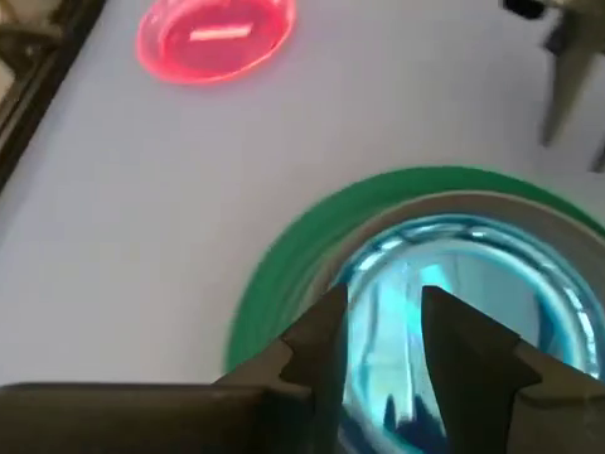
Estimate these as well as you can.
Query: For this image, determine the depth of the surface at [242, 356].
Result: Approx. 24.3 centimeters
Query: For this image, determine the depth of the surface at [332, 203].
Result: Approx. 26.8 centimeters
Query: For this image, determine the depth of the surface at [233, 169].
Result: Approx. 34.7 centimeters
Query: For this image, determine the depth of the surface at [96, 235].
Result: Approx. 34.5 centimeters
